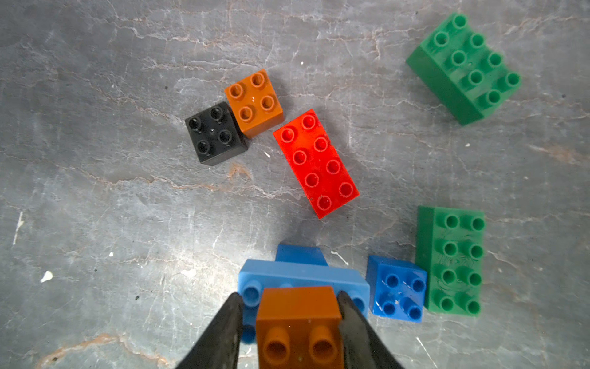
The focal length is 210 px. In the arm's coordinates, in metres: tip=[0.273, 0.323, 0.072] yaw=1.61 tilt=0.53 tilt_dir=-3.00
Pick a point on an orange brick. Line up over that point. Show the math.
Orange brick: pixel (298, 306)
Spot straight below the gripper: (290, 301)
Gap right in the picture ≈ 0.003 m
Gap up in the picture ≈ 0.005 m (measured in the arm's xy plane; from this camera angle, the point appears below the landing spot)
Picture right, in the arm's axes = (cos(yaw), sin(yaw)) = (cos(1.61), sin(1.61)) = (-0.039, 0.999)
Picture up, in the arm's axes = (-sin(yaw), cos(yaw)) = (-0.999, -0.039)
Move = gap right · picture right + gap up · picture up = 0.003 · (-0.039, 0.999) + 0.005 · (-0.999, -0.039) = (-0.005, 0.003) m
Target = tip + move = (0.273, 0.323) + (-0.005, 0.003) = (0.268, 0.326) m
Distance to move = √((-0.005)² + 0.003²) = 0.006 m
Lined up before the move (within 0.02 m)? 0.006 < 0.02, so yes
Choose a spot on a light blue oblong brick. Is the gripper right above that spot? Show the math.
Light blue oblong brick: pixel (300, 275)
Spot straight below the gripper: (290, 301)
Gap right in the picture ≈ 0.004 m
Gap up in the picture ≈ 0.009 m
Picture right, in the arm's axes = (cos(yaw), sin(yaw)) = (cos(1.61), sin(1.61)) = (-0.039, 0.999)
Picture up, in the arm's axes = (-sin(yaw), cos(yaw)) = (-0.999, -0.039)
Move = gap right · picture right + gap up · picture up = 0.004 · (-0.039, 0.999) + 0.009 · (-0.999, -0.039) = (-0.009, 0.004) m
Target = tip + move = (0.273, 0.323) + (-0.009, 0.004) = (0.264, 0.327) m
Distance to move = √((-0.009)² + 0.004²) = 0.010 m
Lined up (within 0.02 m)? 0.010 < 0.02, so yes
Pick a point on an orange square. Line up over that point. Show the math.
Orange square: pixel (254, 102)
Spot straight below the gripper: (290, 301)
Gap right in the picture ≈ -0.028 m
Gap up in the picture ≈ 0.106 m
Picture right, in the arm's axes = (cos(yaw), sin(yaw)) = (cos(1.61), sin(1.61)) = (-0.039, 0.999)
Picture up, in the arm's axes = (-sin(yaw), cos(yaw)) = (-0.999, -0.039)
Move = gap right · picture right + gap up · picture up = -0.028 · (-0.039, 0.999) + 0.106 · (-0.999, -0.039) = (-0.105, -0.032) m
Target = tip + move = (0.273, 0.323) + (-0.105, -0.032) = (0.168, 0.291) m
Distance to move = √((-0.105)² + (-0.032)²) = 0.110 m
Lined up before the move (within 0.02 m)? 0.110 ≥ 0.02, so no
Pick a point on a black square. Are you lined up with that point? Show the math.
Black square: pixel (216, 132)
Spot straight below the gripper: (290, 301)
Gap right in the picture ≈ -0.055 m
Gap up in the picture ≈ 0.086 m
Picture right, in the arm's axes = (cos(yaw), sin(yaw)) = (cos(1.61), sin(1.61)) = (-0.039, 0.999)
Picture up, in the arm's axes = (-sin(yaw), cos(yaw)) = (-0.999, -0.039)
Move = gap right · picture right + gap up · picture up = -0.055 · (-0.039, 0.999) + 0.086 · (-0.999, -0.039) = (-0.084, -0.058) m
Target = tip + move = (0.273, 0.323) + (-0.084, -0.058) = (0.189, 0.265) m
Distance to move = √((-0.084)² + (-0.058)²) = 0.102 m
Lined up (within 0.02 m)? 0.102 ≥ 0.02, so no
